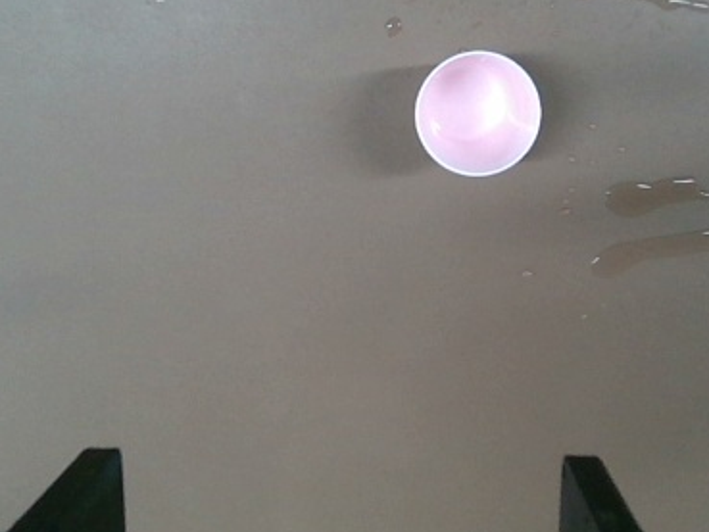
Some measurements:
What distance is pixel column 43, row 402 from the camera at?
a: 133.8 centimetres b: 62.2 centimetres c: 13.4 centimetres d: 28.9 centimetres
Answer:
b
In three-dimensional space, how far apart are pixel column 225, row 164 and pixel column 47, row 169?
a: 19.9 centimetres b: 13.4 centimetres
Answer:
b
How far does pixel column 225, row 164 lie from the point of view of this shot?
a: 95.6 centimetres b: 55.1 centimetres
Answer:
b
